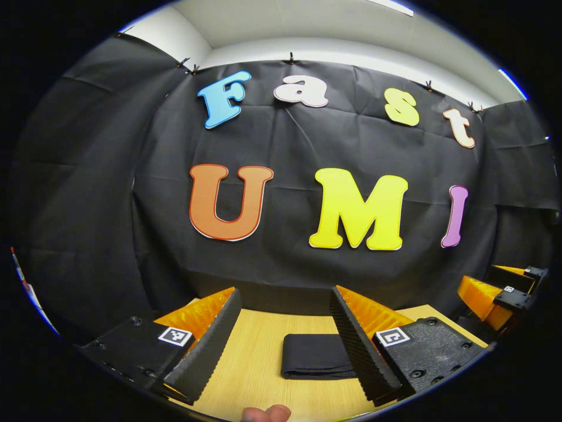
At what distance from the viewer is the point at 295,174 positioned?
2.057 feet

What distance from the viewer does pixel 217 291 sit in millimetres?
635

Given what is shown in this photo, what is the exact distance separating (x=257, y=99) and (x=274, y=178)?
0.404 metres

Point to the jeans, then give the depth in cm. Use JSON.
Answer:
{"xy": [317, 356], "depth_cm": 38.0}

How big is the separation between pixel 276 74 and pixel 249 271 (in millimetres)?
947

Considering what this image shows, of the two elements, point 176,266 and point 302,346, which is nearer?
point 302,346

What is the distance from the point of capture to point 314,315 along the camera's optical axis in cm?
63.0

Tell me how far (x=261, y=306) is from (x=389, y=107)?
107.8 cm

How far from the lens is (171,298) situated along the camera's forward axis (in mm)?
647

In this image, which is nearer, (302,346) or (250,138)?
(302,346)

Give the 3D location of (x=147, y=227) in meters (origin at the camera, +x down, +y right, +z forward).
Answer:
(0.070, -0.543, 0.620)

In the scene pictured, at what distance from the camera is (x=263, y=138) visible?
25.25 inches

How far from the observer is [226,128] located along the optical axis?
651mm

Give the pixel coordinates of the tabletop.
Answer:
(251, 363)

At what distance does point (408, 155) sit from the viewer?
0.591 m

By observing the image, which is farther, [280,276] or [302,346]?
[280,276]

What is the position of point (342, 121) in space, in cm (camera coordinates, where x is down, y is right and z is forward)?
(-39.8, 23.5, 62.6)

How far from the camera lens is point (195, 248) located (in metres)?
0.631

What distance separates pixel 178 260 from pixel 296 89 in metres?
0.914
